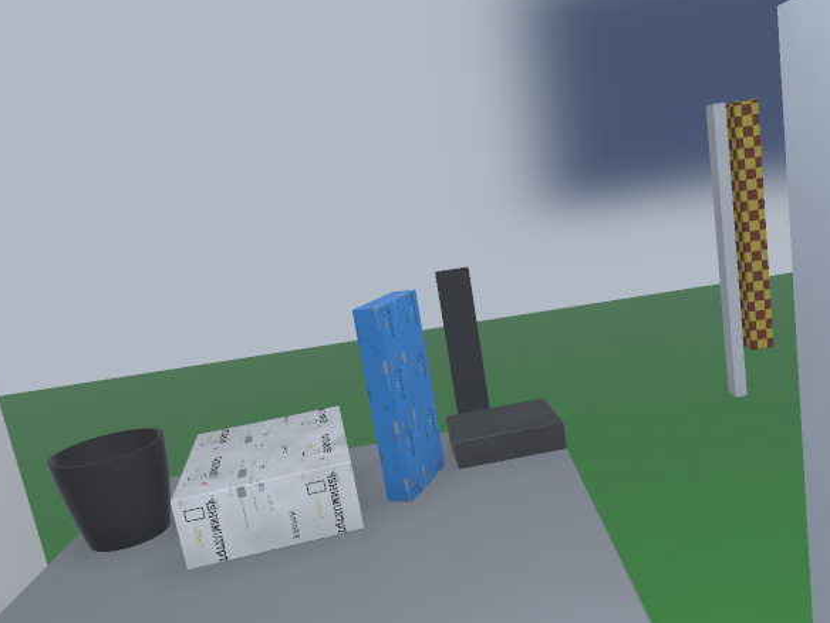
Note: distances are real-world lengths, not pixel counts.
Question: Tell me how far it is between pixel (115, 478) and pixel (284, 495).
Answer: 180 mm

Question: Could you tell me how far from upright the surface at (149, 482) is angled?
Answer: 8°

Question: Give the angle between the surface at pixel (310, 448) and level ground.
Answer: 0°

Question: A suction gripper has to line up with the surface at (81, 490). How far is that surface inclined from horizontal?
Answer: 84°

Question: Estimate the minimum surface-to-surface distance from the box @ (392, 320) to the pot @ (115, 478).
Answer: 226 mm

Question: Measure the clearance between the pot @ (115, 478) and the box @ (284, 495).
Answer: 21 mm

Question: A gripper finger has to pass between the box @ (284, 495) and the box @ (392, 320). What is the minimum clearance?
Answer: 30 mm

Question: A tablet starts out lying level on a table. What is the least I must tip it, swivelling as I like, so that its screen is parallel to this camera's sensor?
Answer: 81°

